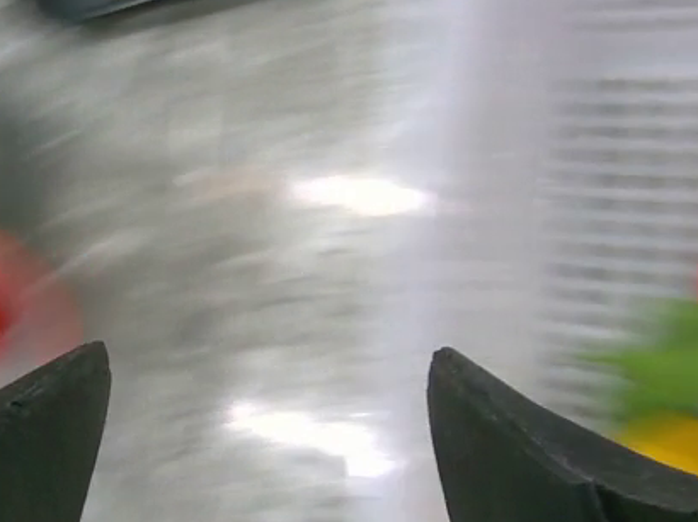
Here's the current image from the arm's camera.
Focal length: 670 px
- Along the approach axis only, how far from the fingertips to the yellow plate at (x=688, y=444)? Tell me briefly.
- Estimated 2.4 cm.
- How far sideways must you move the gripper to be aligned with the yellow plate at (x=688, y=444)? Tell me briefly.
- Should be 14.5 cm to the right.
